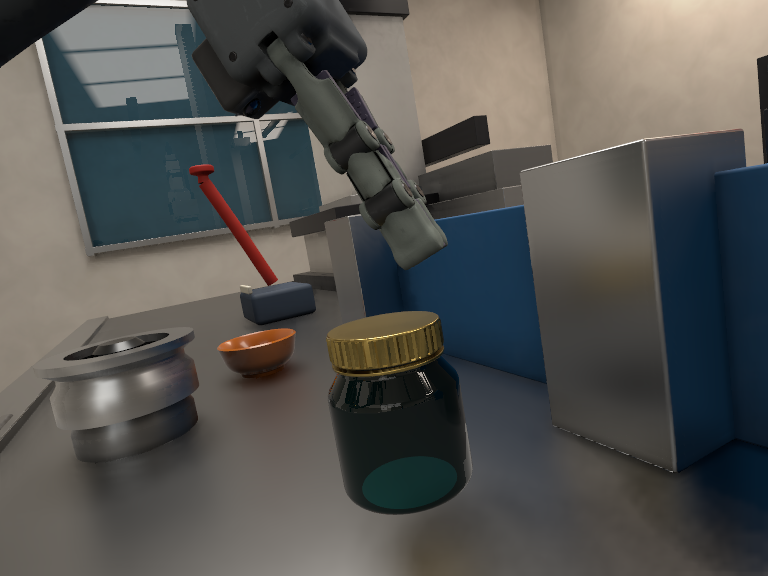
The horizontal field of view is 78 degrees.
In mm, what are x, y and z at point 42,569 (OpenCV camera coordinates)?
(-173, 142, 241)

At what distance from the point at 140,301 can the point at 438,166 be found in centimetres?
325.5

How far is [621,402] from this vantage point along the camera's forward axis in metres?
0.250

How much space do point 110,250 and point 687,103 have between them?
209.13 inches

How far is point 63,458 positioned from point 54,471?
0.026m

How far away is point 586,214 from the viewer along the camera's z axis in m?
0.245

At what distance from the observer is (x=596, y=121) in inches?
213.12

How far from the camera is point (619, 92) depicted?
5099mm

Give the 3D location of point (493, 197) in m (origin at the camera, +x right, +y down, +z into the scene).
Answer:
(0.225, -0.186, 0.981)

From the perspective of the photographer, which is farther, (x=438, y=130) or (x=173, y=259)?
(x=438, y=130)

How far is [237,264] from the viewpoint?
14.216 feet

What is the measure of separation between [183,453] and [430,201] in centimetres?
101.4

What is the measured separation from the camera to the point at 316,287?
1.375 meters

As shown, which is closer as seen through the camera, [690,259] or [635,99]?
[690,259]

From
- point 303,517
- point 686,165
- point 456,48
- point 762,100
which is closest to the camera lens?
point 686,165

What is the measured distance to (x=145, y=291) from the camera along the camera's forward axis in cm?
401.1

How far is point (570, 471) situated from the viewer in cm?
24.8

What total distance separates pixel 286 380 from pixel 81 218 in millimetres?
3975

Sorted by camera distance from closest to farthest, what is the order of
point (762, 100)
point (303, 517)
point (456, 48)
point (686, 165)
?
point (686, 165)
point (303, 517)
point (762, 100)
point (456, 48)

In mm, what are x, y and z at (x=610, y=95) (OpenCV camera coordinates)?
(2469, -2098, 5197)

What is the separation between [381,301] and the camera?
546mm

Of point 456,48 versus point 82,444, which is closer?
point 82,444

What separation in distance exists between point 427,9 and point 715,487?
227.47 inches
